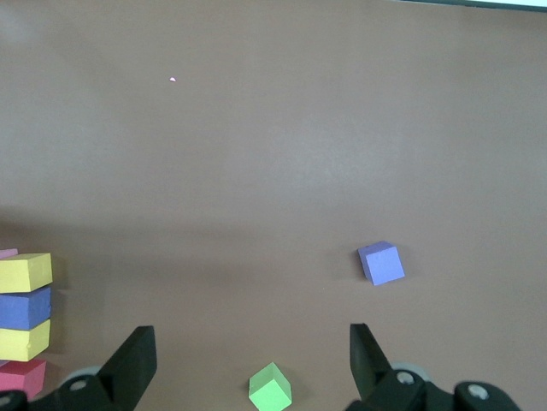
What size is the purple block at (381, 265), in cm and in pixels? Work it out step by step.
True size ≈ 7.7 cm
Opposite edges: (374, 243), (387, 282)
Apparent size = √((387 - 374)² + (282 - 243)²) = 41 px
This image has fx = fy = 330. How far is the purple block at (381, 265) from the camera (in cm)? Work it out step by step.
Distance = focal length · true size / apparent size = 330 · 7.7 / 41 = 62.0 cm
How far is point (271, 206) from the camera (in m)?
0.649
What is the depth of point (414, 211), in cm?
65.0
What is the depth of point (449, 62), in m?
0.630
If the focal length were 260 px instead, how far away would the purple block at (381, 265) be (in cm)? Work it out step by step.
Distance = focal length · true size / apparent size = 260 · 7.7 / 41 = 48.8 cm
